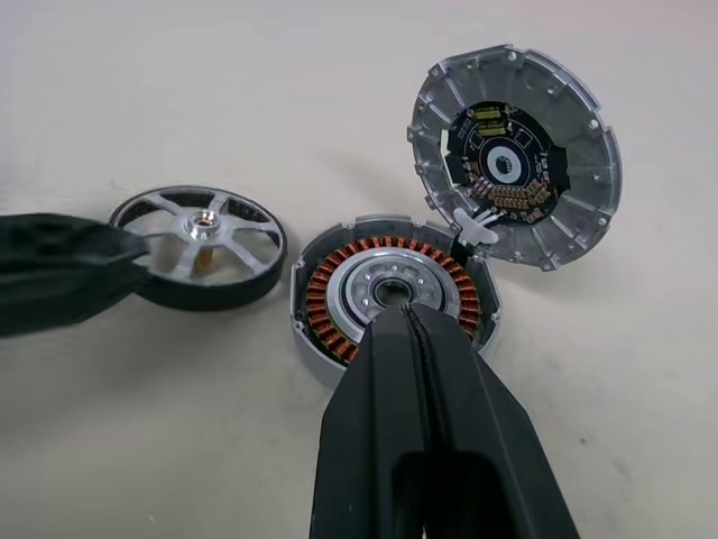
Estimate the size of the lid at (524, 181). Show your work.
Actual size ≈ 8.9 cm
Endpoints: (481, 51), (554, 269)
Apparent size = √((554 - 481)² + (269 - 51)²) = 230 px
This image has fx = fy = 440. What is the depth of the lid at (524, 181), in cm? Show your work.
Distance from the camera = focal length · actual size / apparent size = 440 · 8.9 / 230 = 17.0 cm
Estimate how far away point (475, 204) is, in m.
0.202
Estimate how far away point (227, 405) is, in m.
0.183
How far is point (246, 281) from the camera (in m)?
0.207
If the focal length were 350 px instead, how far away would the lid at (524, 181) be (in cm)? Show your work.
Distance from the camera = focal length · actual size / apparent size = 350 · 8.9 / 230 = 13.5 cm
